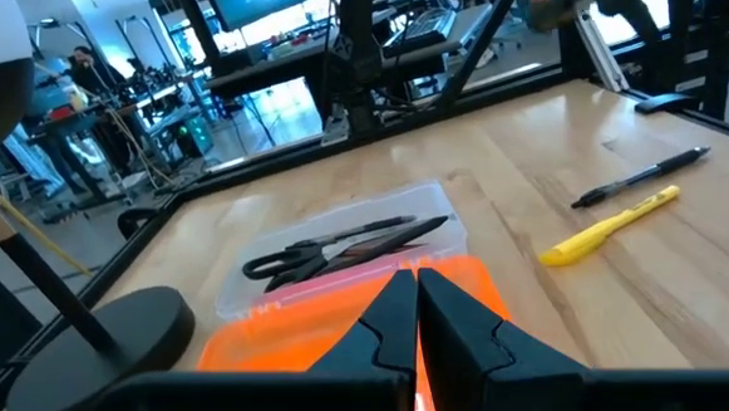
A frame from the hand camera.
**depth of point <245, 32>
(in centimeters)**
120.9

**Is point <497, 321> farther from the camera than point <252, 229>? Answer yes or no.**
no

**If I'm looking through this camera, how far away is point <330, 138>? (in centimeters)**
74.6

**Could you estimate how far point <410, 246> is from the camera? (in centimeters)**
38.3

